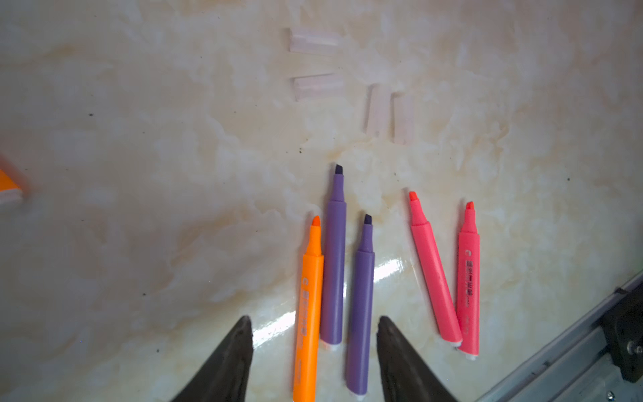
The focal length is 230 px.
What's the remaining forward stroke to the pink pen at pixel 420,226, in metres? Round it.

0.09 m.

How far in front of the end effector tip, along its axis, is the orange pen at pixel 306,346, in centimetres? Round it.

3 cm forward.

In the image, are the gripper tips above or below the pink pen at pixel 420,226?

The gripper tips appear below the pink pen at pixel 420,226 in the image.

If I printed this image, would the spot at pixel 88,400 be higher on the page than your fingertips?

No.

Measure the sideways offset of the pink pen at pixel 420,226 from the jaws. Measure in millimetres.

My estimate is 86 mm right.

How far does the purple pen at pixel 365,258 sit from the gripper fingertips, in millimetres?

81 mm from the fingertips.

